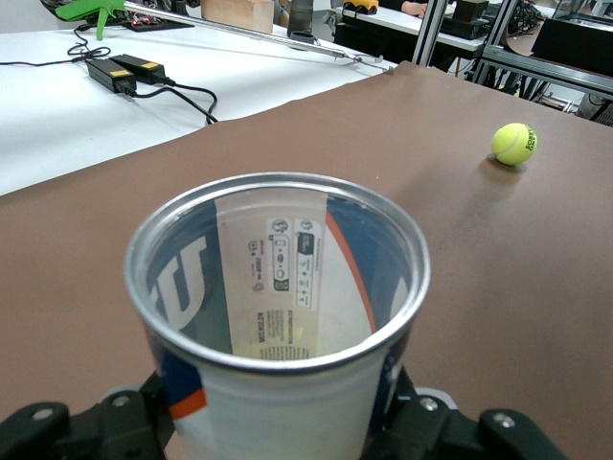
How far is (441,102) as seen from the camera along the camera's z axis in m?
0.851

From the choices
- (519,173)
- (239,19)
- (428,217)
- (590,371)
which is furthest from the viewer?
(239,19)

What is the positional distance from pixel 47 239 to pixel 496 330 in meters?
0.453

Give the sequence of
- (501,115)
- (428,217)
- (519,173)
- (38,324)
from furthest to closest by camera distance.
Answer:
(501,115) → (519,173) → (428,217) → (38,324)

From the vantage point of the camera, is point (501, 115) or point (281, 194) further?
point (501, 115)

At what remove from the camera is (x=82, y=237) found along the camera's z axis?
380 millimetres

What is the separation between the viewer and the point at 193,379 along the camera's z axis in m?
0.090

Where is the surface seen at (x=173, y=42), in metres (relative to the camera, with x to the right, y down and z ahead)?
(-0.361, -0.510, 0.981)

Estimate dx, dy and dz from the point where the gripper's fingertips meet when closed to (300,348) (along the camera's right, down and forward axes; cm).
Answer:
(0.6, -0.5, 2.3)

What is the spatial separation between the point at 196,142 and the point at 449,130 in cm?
47.8

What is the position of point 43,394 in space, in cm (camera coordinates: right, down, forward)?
(-18.6, 11.2, 25.8)

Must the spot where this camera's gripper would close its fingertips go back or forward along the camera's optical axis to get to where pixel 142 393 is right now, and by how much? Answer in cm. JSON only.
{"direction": "back", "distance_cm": 4.9}

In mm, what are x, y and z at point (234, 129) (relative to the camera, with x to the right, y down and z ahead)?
(-124, -171, 608)

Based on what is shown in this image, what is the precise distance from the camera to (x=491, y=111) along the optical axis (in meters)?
0.842

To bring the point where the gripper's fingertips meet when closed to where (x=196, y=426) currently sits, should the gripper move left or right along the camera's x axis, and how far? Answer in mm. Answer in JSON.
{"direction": "left", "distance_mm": 21}

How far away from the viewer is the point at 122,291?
1.093 ft

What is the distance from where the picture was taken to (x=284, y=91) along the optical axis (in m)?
0.794

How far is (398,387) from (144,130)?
0.592 meters

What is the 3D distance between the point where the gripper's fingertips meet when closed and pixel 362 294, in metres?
0.050

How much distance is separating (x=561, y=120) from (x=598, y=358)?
2.378ft

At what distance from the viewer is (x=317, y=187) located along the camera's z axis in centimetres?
14.8

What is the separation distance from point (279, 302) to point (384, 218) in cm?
6.9

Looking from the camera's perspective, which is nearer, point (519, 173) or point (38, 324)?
point (38, 324)

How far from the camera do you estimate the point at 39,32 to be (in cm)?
90.9

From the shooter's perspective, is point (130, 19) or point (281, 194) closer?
point (281, 194)

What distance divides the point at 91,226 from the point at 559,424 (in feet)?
1.534

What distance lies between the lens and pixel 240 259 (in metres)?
0.158
